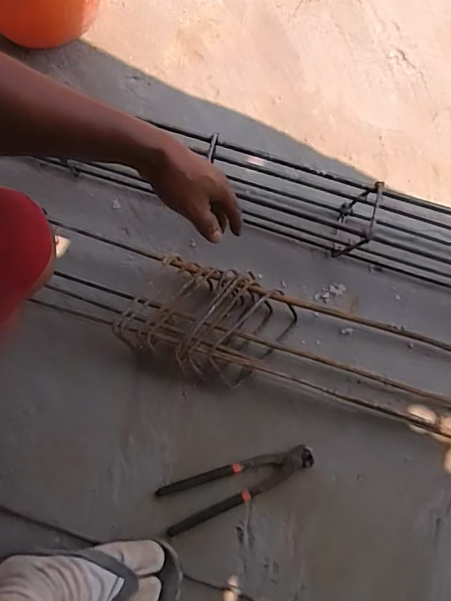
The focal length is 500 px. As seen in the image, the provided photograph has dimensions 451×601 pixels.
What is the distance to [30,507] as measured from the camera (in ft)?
2.531

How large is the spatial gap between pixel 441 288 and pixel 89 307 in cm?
55.2

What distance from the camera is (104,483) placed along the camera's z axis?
0.796 meters

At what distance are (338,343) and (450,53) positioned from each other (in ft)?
1.870

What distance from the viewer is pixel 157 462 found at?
2.636ft

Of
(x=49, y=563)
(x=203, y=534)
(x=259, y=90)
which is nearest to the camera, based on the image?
(x=49, y=563)

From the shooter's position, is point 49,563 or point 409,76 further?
point 409,76

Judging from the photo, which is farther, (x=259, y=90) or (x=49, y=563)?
(x=259, y=90)

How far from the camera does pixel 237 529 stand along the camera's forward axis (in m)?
0.800

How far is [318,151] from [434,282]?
28.3 cm

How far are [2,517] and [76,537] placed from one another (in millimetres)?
114

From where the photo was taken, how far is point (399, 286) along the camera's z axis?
84.3cm

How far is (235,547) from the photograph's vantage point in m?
0.796

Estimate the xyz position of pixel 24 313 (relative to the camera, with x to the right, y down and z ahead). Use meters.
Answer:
(-0.323, 0.019, 0.781)

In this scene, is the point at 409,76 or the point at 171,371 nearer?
the point at 171,371

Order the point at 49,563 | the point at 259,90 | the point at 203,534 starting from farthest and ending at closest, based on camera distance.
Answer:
1. the point at 259,90
2. the point at 203,534
3. the point at 49,563

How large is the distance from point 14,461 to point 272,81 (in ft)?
2.519

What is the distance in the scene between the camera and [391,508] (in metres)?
0.818

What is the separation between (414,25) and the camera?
90.4cm

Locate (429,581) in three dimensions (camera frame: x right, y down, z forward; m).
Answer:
(0.286, 0.395, 0.812)

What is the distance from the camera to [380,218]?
2.705 feet

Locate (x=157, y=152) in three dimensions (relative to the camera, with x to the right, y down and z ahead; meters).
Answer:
(-0.065, -0.142, 0.458)

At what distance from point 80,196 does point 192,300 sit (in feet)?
0.878
